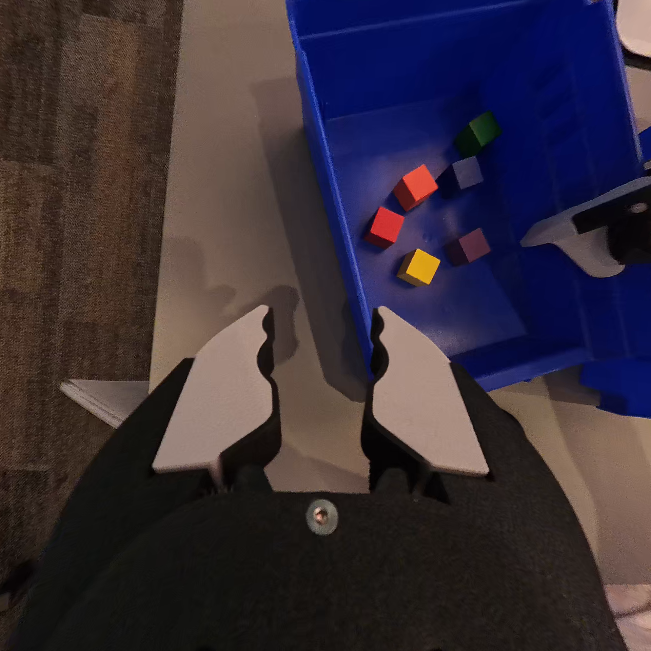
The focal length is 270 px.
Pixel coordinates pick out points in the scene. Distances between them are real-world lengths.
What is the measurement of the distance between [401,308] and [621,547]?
1.241ft

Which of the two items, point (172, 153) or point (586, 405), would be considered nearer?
point (172, 153)

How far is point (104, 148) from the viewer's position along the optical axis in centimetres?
90.1

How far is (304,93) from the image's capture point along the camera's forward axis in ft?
0.597

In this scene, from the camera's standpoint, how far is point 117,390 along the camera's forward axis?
498 mm

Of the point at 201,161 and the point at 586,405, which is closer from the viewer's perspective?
the point at 201,161

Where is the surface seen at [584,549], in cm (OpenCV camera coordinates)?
(4.7, 4.1, 4.9)

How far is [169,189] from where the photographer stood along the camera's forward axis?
250mm

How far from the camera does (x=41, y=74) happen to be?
878 mm

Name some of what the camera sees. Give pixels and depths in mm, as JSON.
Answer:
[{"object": "yellow cube", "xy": [419, 267], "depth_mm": 250}, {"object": "orange cube", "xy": [415, 187], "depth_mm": 247}, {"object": "blue bin", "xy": [564, 352], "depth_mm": 239}, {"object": "purple cube", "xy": [467, 246], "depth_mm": 255}, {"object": "green cube", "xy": [478, 133], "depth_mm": 252}, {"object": "red cube", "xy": [384, 227], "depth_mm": 245}]

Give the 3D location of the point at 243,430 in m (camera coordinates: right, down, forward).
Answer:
(-0.021, 0.026, 0.069)

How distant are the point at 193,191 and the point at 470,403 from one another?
280 millimetres

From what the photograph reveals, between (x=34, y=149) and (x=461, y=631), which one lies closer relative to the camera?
(x=461, y=631)

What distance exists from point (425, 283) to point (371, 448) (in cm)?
20.8

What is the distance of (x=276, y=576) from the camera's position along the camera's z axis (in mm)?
42

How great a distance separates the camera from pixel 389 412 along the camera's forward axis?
74 mm

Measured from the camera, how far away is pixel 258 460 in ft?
0.236

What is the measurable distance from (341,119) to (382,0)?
9.1 centimetres
